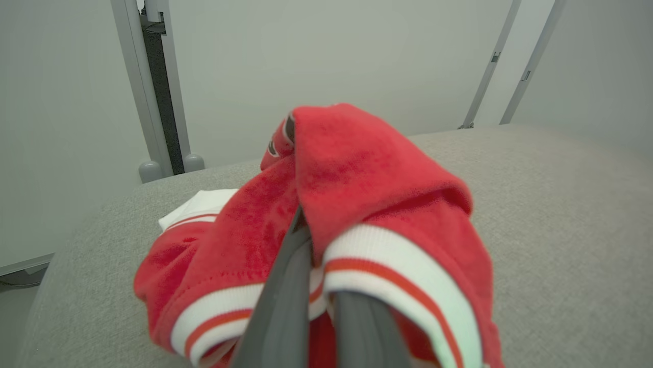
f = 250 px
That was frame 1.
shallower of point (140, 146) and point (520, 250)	point (520, 250)
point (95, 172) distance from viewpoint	17.6 inches
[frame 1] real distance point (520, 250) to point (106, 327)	11.4 inches
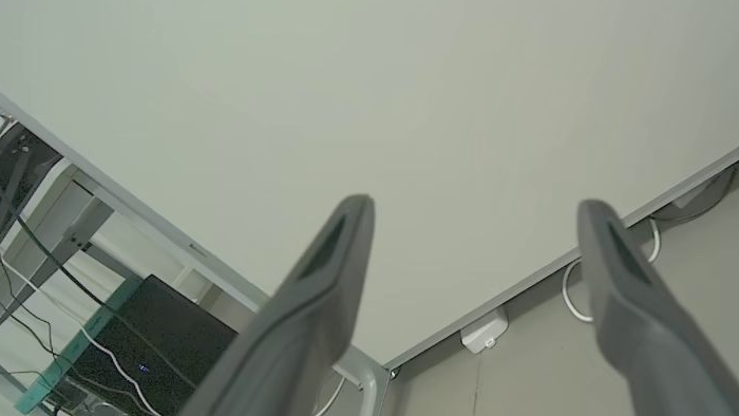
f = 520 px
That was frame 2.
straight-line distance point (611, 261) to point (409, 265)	33.4 inches
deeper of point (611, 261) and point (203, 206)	point (203, 206)
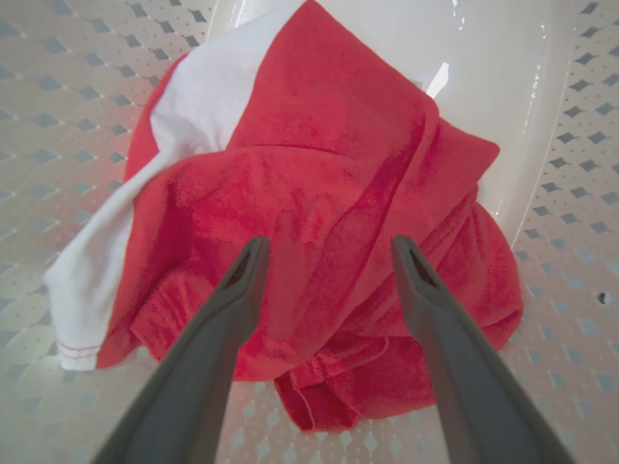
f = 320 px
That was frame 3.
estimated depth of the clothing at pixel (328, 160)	5.7 inches
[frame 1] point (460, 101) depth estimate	38.8 inches
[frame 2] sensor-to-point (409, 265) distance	36.4 inches
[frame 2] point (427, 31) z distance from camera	26.9 inches
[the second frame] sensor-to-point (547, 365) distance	32.2 inches
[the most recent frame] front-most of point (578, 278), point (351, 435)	point (578, 278)
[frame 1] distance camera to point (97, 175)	17.8 inches
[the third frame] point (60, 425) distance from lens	4.7 inches
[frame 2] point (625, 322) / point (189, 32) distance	31.3 inches
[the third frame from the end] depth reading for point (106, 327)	5.5 inches
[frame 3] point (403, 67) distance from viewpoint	6.6 inches
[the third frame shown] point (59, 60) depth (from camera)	4.7 inches
